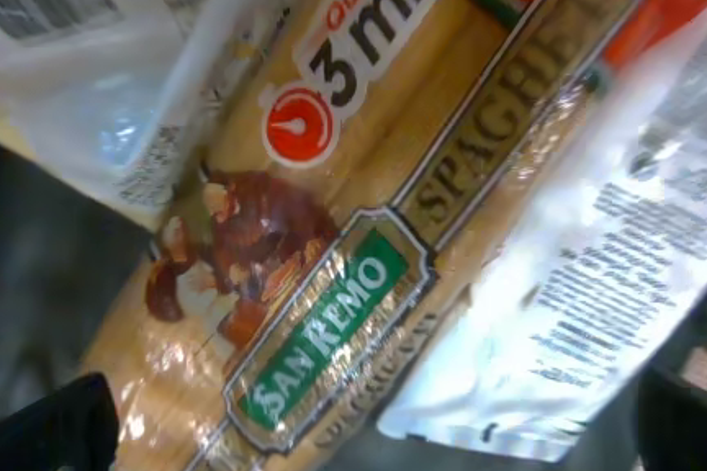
Swinging the camera to the right, is the white packet at pixel 622,244 lost from view later or earlier than the middle of the current shot?
A. earlier
B. later
B
Facing the lens head-on, would the barcode at pixel 46,0 be off to your left or right?
A. left
B. right
B
To stop the white packet at pixel 622,244 from being pushed sideways into the barcode at pixel 46,0, which side of the white packet at pixel 622,244 should a stopper go on, left or right, as the camera sees it?
A. left
B. right
A
